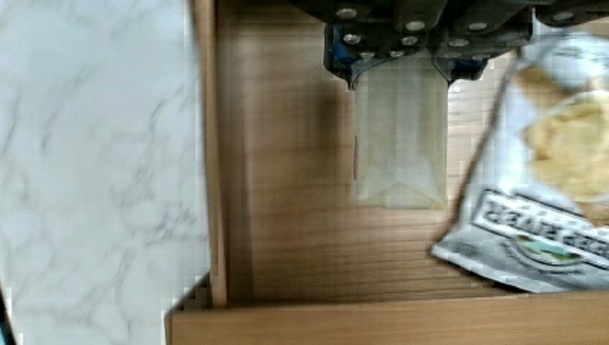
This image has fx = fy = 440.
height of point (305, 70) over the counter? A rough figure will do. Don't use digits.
three centimetres

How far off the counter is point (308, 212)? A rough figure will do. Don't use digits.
three centimetres

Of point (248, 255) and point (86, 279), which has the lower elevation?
point (86, 279)

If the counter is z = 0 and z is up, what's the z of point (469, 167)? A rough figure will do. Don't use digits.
three centimetres

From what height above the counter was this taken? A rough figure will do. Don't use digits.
thirty-six centimetres

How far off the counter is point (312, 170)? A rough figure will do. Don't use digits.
three centimetres

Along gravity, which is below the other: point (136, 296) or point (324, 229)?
point (136, 296)

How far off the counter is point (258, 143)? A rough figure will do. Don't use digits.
three centimetres

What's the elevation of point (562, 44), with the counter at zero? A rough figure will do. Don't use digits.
seven centimetres

